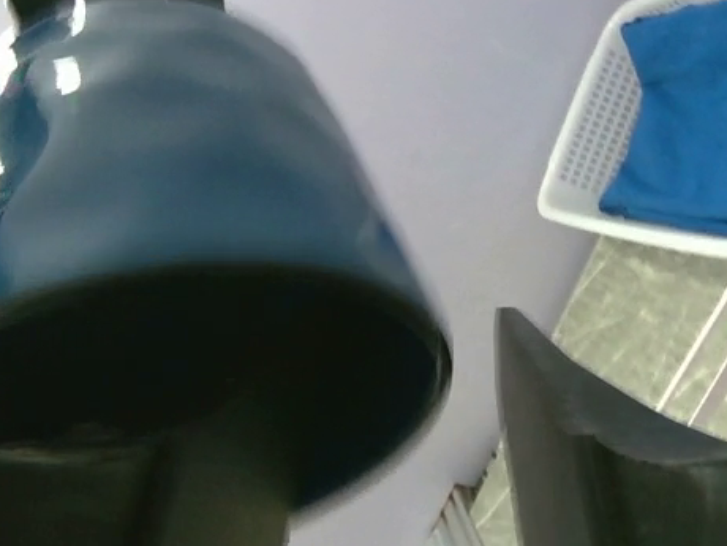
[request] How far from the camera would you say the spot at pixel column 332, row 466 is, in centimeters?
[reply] ~12 cm
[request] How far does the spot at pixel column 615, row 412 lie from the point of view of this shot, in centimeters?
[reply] ~8 cm
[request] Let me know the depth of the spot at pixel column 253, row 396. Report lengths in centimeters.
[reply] ~10 cm
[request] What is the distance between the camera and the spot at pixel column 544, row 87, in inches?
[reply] ~29 in
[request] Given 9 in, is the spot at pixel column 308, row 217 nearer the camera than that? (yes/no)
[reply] yes
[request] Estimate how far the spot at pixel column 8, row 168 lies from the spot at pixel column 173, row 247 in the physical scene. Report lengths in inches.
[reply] ~1 in
